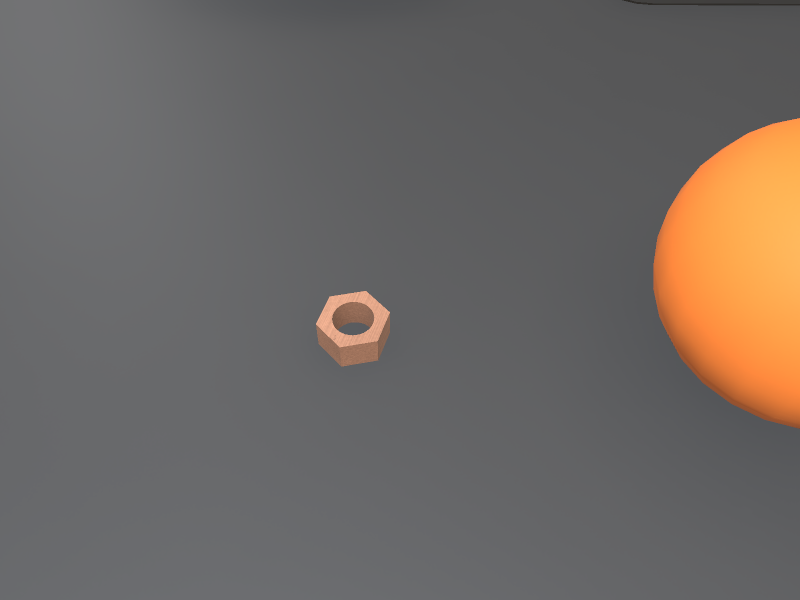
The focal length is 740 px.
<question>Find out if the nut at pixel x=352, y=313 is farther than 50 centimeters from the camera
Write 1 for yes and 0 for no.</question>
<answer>0</answer>
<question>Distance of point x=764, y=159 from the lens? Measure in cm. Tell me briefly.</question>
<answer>Approximately 18 centimeters.</answer>
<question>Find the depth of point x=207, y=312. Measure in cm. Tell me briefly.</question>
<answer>Point x=207, y=312 sits about 23 centimeters away.</answer>
